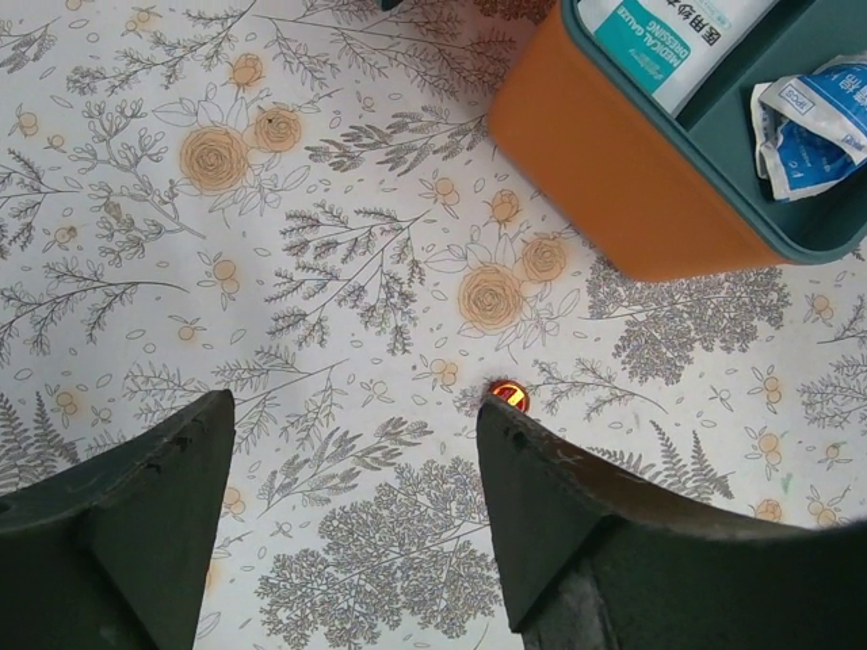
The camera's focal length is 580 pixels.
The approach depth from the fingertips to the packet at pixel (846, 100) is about 14.5 centimetres.
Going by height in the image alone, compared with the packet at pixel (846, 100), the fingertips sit lower.
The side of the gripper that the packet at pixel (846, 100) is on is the right.
